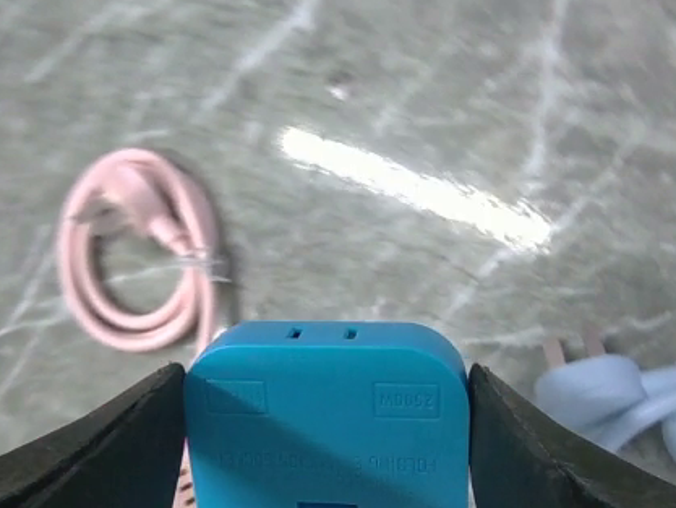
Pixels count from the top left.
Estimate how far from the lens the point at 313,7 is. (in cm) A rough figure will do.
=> 30 cm
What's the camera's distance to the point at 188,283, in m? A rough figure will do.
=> 0.31 m
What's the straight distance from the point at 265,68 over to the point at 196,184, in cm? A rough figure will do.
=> 6 cm
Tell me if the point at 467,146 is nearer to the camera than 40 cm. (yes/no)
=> yes
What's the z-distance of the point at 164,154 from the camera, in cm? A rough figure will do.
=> 33 cm
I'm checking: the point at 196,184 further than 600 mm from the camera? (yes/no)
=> no
